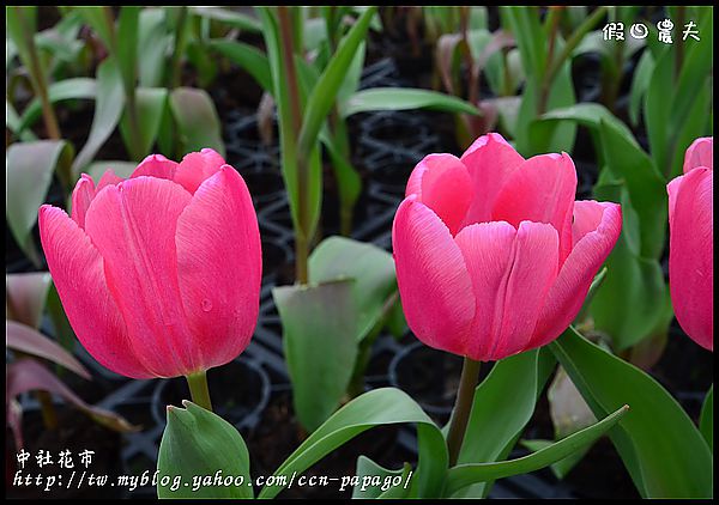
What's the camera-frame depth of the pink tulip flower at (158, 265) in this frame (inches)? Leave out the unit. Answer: 14.2
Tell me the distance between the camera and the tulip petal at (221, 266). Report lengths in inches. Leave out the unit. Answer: 14.2
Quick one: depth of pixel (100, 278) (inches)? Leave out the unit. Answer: 14.1
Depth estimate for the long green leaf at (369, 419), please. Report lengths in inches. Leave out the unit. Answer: 15.5
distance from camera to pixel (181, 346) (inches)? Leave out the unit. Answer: 14.5
